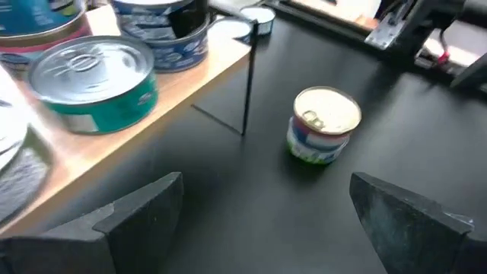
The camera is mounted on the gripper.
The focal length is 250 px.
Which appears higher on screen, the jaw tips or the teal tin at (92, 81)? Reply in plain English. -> In the photo, the teal tin at (92, 81) appears higher than the jaw tips.
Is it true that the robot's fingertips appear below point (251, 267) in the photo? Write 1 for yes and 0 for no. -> 0.
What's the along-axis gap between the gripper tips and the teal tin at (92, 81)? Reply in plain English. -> The forward distance from the fingertips along the gripper's pointing direction to the teal tin at (92, 81) is 3.3 in.
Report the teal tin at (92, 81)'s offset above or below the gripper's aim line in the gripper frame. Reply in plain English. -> The up/down offset of the teal tin at (92, 81) from the tool axis, in the end effector's frame, is 1.4 in up.
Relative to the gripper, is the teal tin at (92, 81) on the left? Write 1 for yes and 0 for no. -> 1
